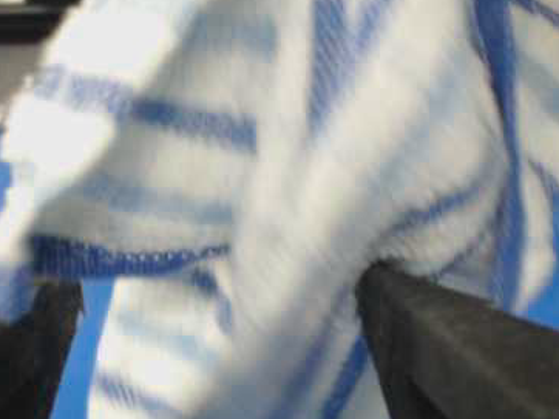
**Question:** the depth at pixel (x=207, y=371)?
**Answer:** Approximately 14.1 cm

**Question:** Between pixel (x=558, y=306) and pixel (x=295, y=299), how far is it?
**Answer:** Approximately 39.3 cm

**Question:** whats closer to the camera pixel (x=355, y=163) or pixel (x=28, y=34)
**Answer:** Pixel (x=355, y=163)

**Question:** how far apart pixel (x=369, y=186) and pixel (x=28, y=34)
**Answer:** Approximately 67.3 cm

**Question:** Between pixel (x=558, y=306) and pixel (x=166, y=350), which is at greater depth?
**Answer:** Pixel (x=558, y=306)

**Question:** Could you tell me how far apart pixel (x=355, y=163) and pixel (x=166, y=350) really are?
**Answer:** Approximately 3.6 cm

